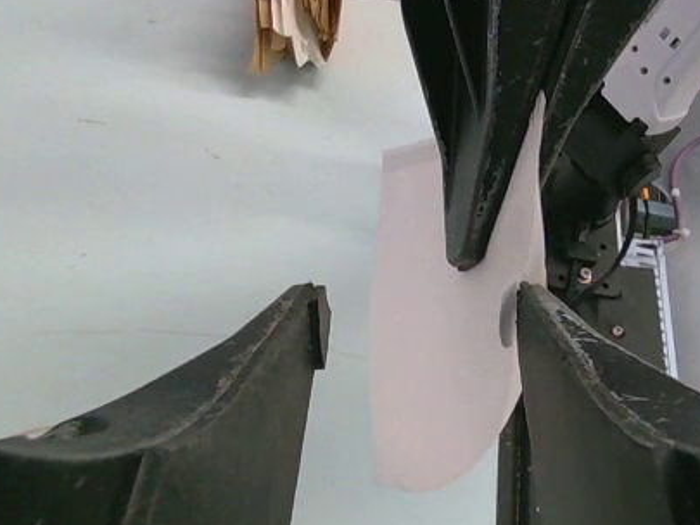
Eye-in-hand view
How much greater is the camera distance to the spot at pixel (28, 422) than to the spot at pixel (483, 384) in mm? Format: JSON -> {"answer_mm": 325}
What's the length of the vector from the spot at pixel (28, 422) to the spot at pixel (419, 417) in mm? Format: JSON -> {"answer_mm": 394}
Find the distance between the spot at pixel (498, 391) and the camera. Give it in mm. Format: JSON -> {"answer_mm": 173}
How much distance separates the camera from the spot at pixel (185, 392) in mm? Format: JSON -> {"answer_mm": 93}
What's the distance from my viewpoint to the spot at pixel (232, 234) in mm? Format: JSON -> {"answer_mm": 588}
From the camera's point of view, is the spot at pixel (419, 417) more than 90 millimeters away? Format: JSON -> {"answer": true}
